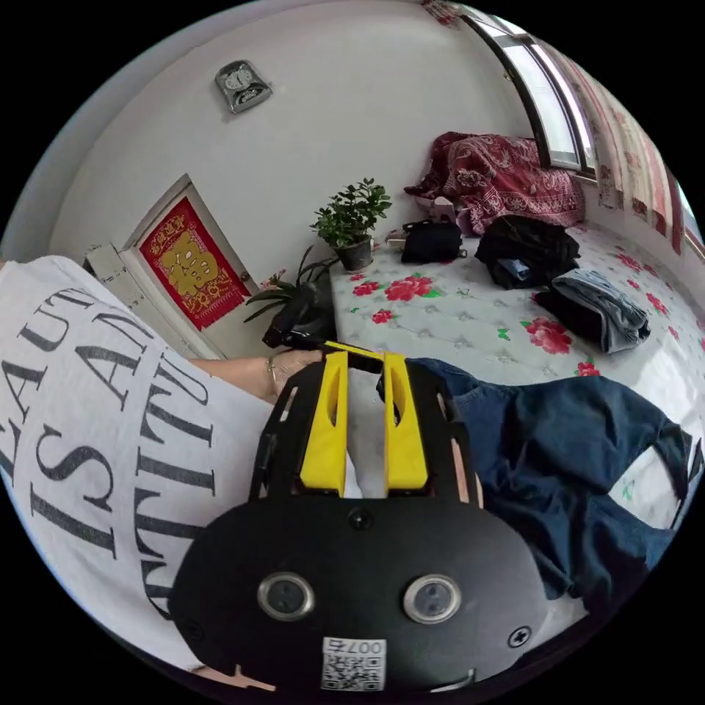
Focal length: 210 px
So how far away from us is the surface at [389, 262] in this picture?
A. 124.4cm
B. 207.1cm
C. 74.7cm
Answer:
A
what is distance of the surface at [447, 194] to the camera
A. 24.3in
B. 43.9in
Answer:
B
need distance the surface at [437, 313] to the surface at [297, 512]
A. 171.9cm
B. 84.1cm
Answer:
B
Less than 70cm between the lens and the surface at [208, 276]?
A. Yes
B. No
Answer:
B
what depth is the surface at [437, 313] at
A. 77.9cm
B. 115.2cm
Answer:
A
